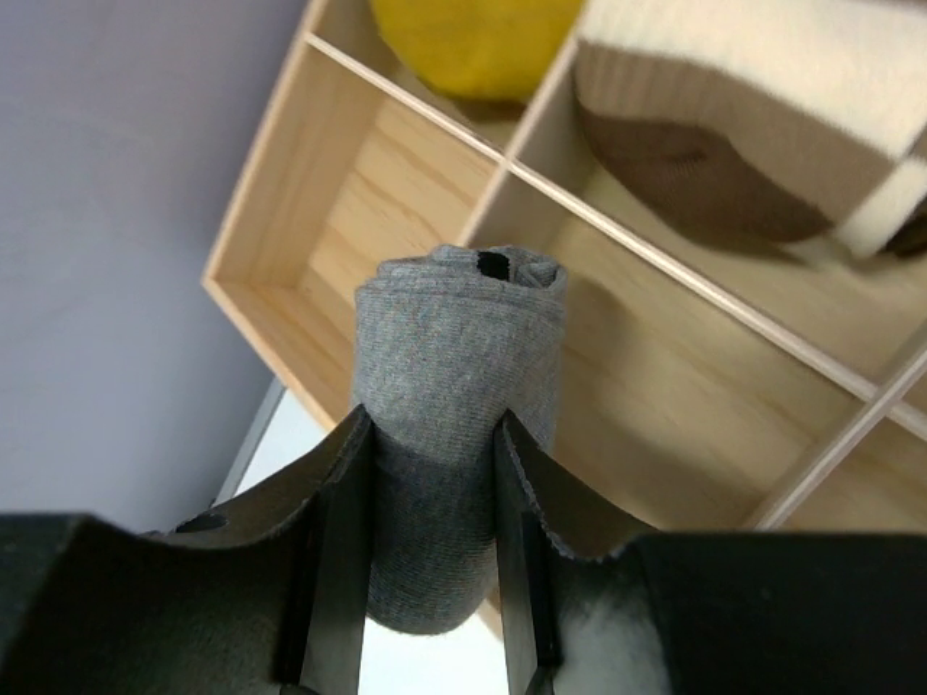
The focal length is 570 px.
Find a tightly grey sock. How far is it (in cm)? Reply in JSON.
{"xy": [458, 343], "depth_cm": 12.4}
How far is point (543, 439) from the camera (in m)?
0.150
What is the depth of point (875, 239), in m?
0.124
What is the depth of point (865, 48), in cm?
11.1
